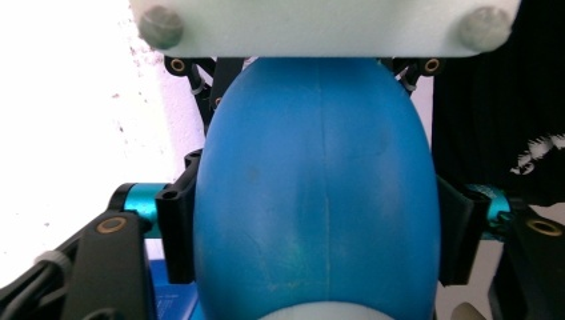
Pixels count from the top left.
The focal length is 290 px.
What is the distance between the camera and the spot at (397, 126) in cm? Roughly is fine.
around 7 cm
I want the depth gap: how far behind the bottle at pixel (320, 200) is the spot at (132, 52) in cm? Roughly is fine.
around 19 cm
Is the separation between the spot at (181, 259) and the camera under 18 cm? Write 1 for yes and 0 for no.
1
